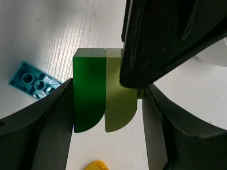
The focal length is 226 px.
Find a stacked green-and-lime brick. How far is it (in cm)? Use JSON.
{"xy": [102, 90], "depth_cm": 13.1}
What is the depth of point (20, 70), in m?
0.260
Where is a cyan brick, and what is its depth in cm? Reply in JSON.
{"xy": [34, 81], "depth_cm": 26.8}
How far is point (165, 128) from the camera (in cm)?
7.7
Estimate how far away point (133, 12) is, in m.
0.088
